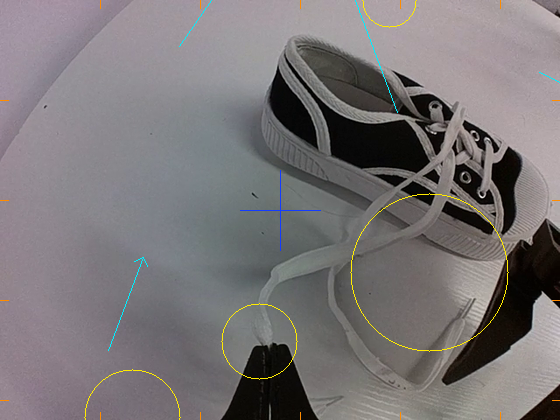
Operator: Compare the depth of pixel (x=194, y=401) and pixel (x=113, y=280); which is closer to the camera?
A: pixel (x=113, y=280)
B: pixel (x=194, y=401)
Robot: B
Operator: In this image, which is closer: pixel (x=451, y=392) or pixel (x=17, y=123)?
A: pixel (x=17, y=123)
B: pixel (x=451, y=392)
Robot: B
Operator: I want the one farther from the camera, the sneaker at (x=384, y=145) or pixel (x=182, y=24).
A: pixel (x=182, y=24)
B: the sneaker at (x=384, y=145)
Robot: A
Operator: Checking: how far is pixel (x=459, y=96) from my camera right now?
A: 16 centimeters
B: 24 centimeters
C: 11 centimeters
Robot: B
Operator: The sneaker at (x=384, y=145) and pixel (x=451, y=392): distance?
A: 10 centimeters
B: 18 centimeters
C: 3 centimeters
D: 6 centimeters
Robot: B
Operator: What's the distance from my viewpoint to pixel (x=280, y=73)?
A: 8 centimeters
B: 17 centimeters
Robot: B
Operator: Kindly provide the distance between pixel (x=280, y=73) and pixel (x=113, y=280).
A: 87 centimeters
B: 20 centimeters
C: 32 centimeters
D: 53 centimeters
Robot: B
